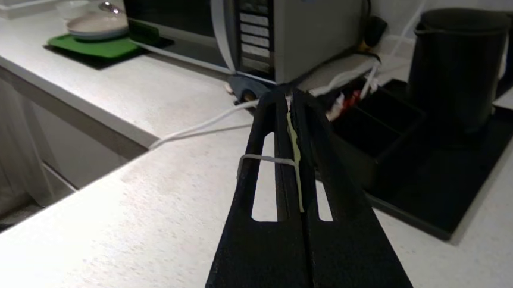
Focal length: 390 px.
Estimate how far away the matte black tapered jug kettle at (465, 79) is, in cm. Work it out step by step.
True size ≈ 18.6 cm
Edges: (457, 136), (476, 9)
Size in the image = sqrt((476 - 457)^2 + (136 - 9)^2) = 128 px
Depth = focal length * true size / size in the image = 390 * 18.6 / 128 = 56.7 cm
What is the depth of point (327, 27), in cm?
80.7
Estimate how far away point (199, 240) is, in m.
0.454
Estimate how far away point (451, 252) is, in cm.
42.6
